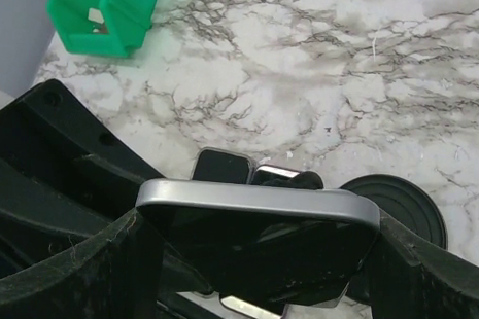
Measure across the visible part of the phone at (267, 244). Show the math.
Real size ≈ 6.5 cm
Endpoints: (165, 238), (367, 251)
Size in the image = √((367 − 165)² + (251 − 238)²) = 202 px
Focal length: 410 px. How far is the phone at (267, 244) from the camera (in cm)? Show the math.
Depth = focal length × real size ÷ size in the image = 410 × 6.5 ÷ 202 = 13.2 cm
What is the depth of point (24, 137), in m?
0.191
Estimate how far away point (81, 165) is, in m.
0.200
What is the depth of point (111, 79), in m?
0.559
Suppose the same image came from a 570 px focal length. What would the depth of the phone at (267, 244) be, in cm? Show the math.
Depth = focal length × real size ÷ size in the image = 570 × 6.5 ÷ 202 = 18.3 cm
